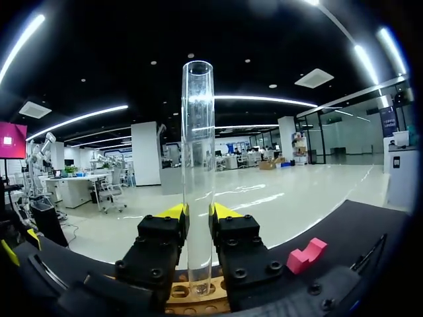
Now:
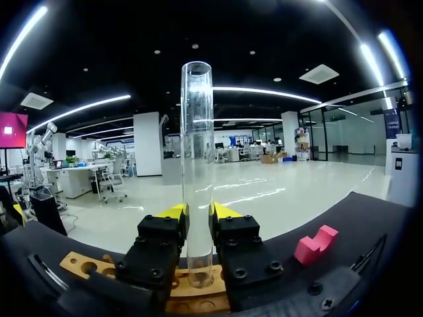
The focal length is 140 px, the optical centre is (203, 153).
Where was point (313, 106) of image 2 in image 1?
[309, 110]
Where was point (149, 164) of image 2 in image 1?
[147, 174]
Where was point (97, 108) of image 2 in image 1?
[95, 118]
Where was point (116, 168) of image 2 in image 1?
[115, 177]
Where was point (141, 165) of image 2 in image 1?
[140, 174]
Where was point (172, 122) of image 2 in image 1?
[169, 131]
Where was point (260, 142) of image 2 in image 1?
[258, 149]
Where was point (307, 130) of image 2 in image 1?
[303, 134]
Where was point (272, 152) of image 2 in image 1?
[270, 158]
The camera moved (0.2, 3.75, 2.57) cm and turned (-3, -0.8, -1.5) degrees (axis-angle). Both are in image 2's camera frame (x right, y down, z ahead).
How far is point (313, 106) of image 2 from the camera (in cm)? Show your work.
Match in image 1: (309, 110)
Lens distortion: too large to triangulate
Depth by eye ≈ 436.9 cm
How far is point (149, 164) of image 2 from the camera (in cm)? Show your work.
Match in image 1: (147, 174)
Lens distortion: small
Without the rotation = (147, 174) rotated by (3, 0.8, 1.5) degrees = (149, 165)
Parallax in y = 165 − 164 = 1 px, too small to triangulate
Depth by eye ≈ 473.3 cm
